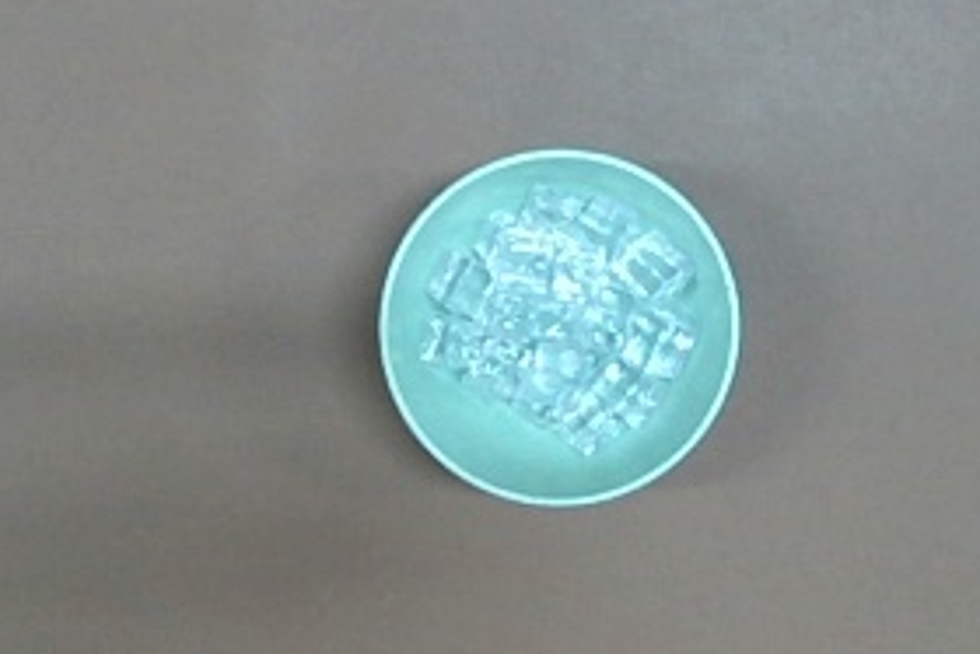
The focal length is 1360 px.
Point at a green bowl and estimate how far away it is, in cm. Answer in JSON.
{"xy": [467, 428], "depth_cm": 53.5}
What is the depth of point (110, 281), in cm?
55.8
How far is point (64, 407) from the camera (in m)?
0.565
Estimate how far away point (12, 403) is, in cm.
56.5
